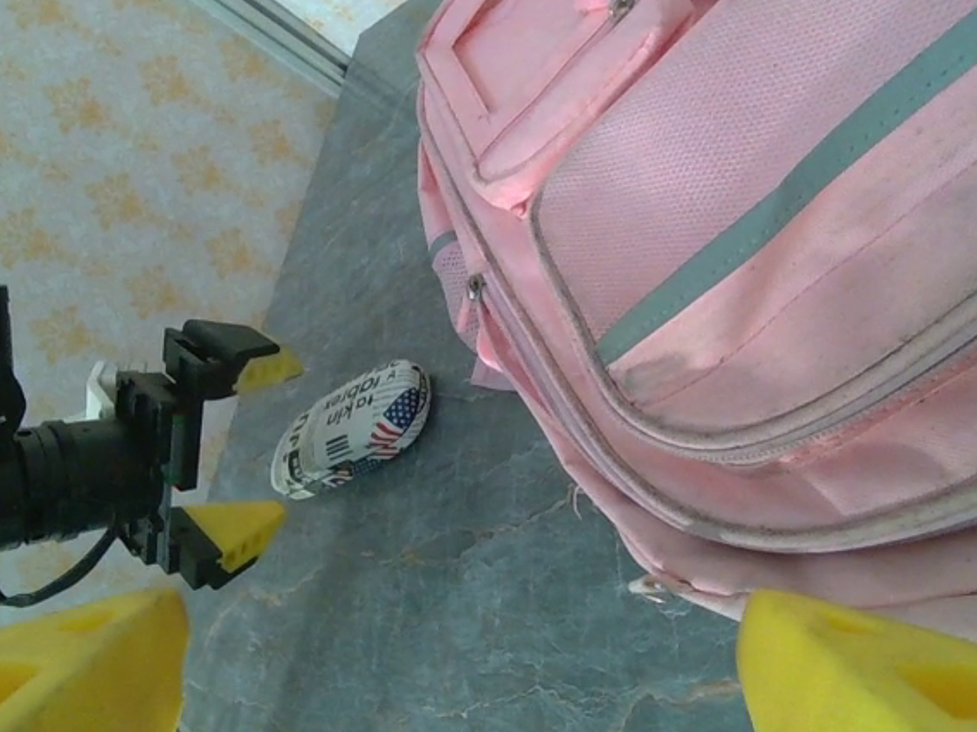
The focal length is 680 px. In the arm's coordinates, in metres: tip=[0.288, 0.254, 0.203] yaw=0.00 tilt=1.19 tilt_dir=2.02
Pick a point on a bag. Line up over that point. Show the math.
Bag: pixel (715, 185)
Going straight down, the gripper lands at: (922, 699)
Offset right in the picture ≈ 0.014 m, ignoring height (the point only appears left of the landing spot because of the viewpoint)
Offset up in the picture ≈ 0.141 m
Picture right, in the arm's axes = (cos(yaw), sin(yaw)) = (cos(0.00), sin(0.00)) = (1.000, 0.000)
Picture up, in the arm's axes = (-sin(yaw), cos(yaw)) = (0.000, 1.000)
Move = offset right * picture right + offset up * picture up = 0.014 * (1.000, 0.000) + 0.141 * (0.000, 1.000) = (0.014, 0.141) m
Goal = tip + move = (0.288, 0.254) + (0.014, 0.141) = (0.302, 0.395) m
Distance to move = sqrt(0.014^2 + 0.141^2) = 0.142 m
Lined up already (within 0.02 m)? 0.142 >= 0.02, so no
